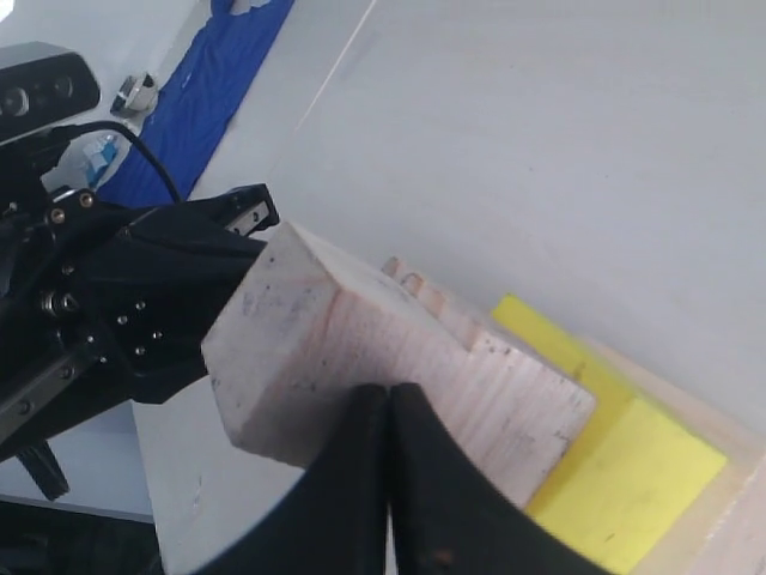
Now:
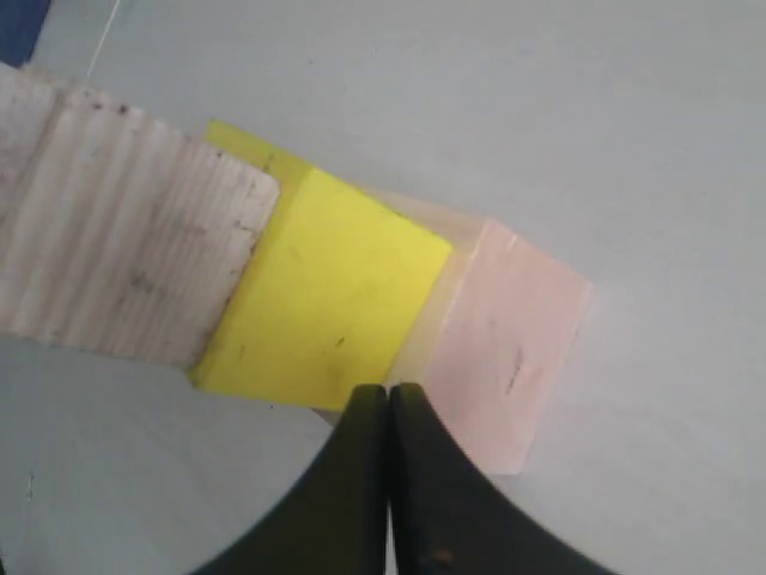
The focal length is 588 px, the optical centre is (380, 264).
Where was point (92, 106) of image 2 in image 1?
[489, 349]
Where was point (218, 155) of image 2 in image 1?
[561, 380]
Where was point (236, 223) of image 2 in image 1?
[557, 433]
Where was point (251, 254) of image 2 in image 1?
[561, 458]
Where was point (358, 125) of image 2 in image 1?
[574, 244]
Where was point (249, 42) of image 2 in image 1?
[466, 133]
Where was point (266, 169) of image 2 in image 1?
[578, 377]
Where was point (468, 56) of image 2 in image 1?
[710, 207]
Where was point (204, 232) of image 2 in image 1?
[532, 440]
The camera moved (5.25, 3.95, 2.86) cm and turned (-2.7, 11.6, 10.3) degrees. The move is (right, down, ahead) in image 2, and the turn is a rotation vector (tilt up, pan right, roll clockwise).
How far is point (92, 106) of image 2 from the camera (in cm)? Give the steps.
In image 1: (489, 349)
Lens distortion: small
Without the rotation = (489, 349) rotated by (2.7, -11.6, -10.3) degrees = (380, 310)
Disparity in x = 380 - 92 = 288 px
Pixels from centre = 380 - 380 = 0 px
Depth = (focal length * move right - pixels from centre * move ahead) / disparity = (588 * 5.25 - 0 * 2.86) / 288 = (3087 - 0) / 288 = 3087 / 288 = 10.7 cm
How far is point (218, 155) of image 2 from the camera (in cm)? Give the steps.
In image 1: (561, 380)
Lens distortion: small
Without the rotation = (561, 380) rotated by (2.7, -11.6, -10.3) degrees = (451, 325)
Disparity in x = 451 - 218 = 233 px
Pixels from centre = 451 - 380 = 71 px
Depth = (focal length * move right - pixels from centre * move ahead) / disparity = (588 * 5.25 - 71 * 2.86) / 233 = (3087 - 203.06) / 233 = 2883.94 / 233 = 12.4 cm
